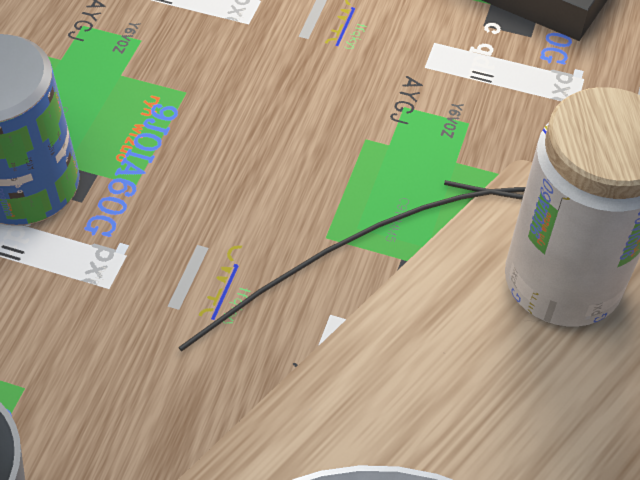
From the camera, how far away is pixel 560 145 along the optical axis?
0.59m

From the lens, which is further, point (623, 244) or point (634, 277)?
point (634, 277)

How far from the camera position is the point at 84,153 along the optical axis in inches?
30.45

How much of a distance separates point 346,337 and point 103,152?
0.736 feet

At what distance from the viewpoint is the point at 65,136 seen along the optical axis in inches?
27.99

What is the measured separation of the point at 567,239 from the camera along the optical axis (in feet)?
2.04

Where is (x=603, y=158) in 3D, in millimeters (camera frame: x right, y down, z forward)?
(151, -43, 587)

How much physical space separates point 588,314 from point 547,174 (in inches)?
4.64

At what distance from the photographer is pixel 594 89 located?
616 mm

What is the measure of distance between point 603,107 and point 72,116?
0.38m

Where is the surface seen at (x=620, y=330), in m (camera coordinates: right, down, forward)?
(0.189, 0.057, 0.696)

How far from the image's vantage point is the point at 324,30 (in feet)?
2.78

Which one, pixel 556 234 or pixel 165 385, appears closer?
pixel 556 234

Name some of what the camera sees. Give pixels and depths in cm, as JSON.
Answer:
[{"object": "jar", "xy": [580, 211], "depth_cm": 59.9}]

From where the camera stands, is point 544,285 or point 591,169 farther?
point 544,285

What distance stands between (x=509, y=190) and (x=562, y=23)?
0.539 ft

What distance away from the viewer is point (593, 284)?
2.135ft

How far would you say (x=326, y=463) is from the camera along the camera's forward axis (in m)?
0.64
